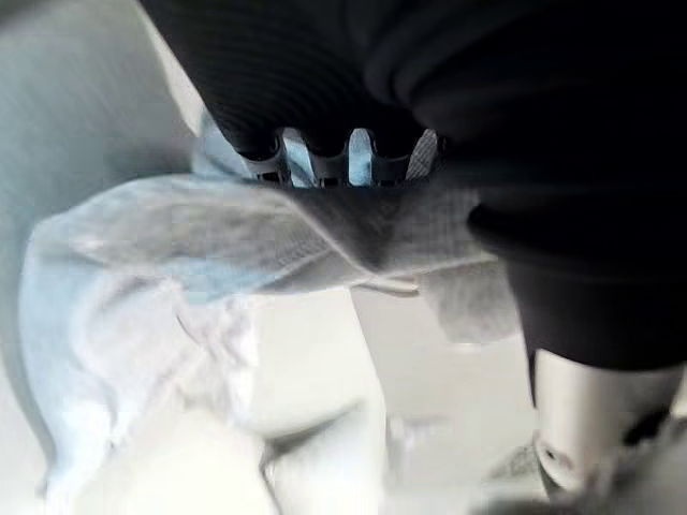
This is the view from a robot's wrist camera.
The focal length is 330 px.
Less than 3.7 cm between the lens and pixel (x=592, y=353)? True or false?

False

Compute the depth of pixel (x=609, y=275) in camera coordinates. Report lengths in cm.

6 cm

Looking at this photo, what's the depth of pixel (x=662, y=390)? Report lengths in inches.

3 in

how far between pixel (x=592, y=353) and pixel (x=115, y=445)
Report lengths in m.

0.32 m

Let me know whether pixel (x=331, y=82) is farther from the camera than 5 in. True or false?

False

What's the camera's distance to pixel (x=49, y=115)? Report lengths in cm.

20 cm

